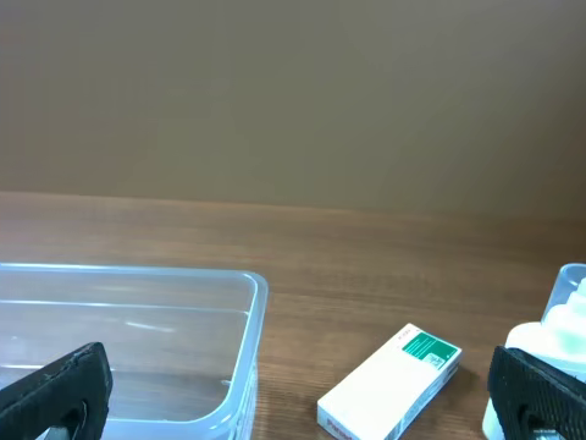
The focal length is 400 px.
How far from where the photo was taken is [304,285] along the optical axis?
44.9 centimetres

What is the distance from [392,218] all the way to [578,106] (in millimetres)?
292

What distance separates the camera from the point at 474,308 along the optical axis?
406 mm

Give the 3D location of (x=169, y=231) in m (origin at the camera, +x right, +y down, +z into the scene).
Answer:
(-0.175, 0.016, 0.571)

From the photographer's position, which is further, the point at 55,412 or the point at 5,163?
the point at 5,163

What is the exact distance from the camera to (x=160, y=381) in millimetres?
327

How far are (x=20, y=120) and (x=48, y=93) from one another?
7.8cm

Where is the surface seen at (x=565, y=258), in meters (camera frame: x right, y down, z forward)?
(0.352, 0.050, 0.492)

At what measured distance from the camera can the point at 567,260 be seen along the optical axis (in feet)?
1.594

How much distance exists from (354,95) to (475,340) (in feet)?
1.173

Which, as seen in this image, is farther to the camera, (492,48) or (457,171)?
(457,171)

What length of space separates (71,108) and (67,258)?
0.264m

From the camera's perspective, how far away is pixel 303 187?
633mm

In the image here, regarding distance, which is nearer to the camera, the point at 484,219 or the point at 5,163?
the point at 484,219

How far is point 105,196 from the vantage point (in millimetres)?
696

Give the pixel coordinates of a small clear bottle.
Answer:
(569, 336)

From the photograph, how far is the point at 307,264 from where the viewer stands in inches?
19.18

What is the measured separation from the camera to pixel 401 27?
1.668ft
